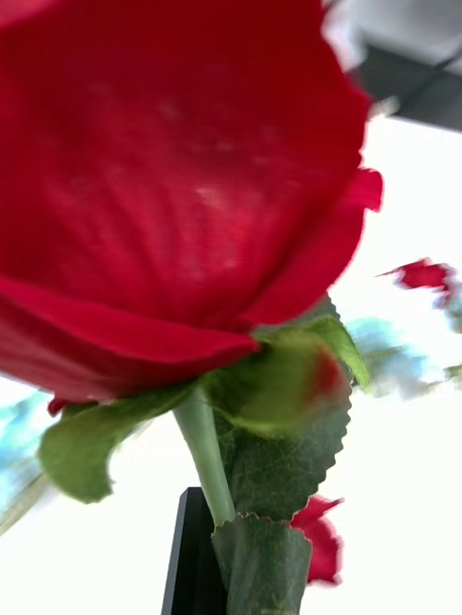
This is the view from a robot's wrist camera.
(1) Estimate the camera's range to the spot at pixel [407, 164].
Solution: 0.63m
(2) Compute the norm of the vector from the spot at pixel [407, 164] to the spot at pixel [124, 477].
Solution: 0.61m
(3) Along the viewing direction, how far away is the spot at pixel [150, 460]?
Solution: 0.29m
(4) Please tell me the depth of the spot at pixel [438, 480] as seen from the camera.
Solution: 0.42m
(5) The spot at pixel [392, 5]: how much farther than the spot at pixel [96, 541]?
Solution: 1.87m
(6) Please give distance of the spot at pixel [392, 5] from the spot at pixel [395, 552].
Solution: 2.70m
